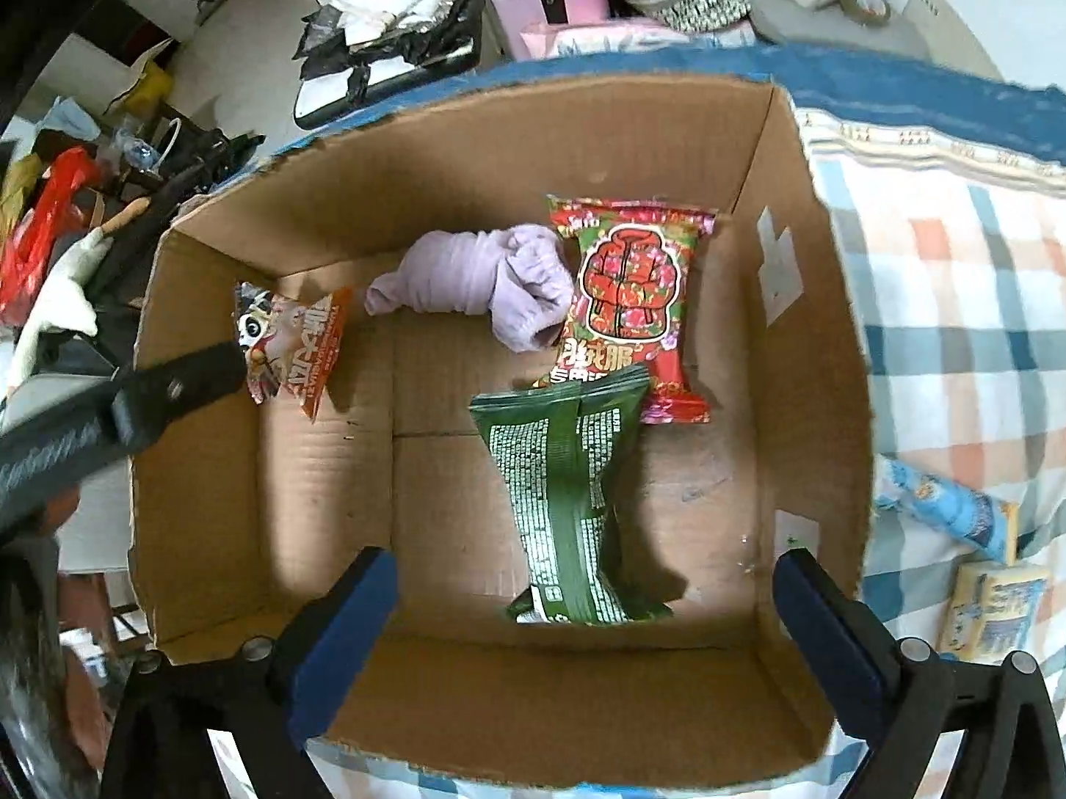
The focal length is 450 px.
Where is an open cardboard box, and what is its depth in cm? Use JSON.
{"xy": [815, 335], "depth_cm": 14.1}
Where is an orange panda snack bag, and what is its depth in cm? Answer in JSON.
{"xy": [294, 349], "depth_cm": 21.0}
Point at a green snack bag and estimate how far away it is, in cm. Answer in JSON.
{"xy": [573, 496], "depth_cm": 17.3}
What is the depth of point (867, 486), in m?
0.111
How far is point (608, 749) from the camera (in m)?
0.130
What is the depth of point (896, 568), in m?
0.202
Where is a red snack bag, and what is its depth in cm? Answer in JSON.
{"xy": [632, 298], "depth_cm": 19.8}
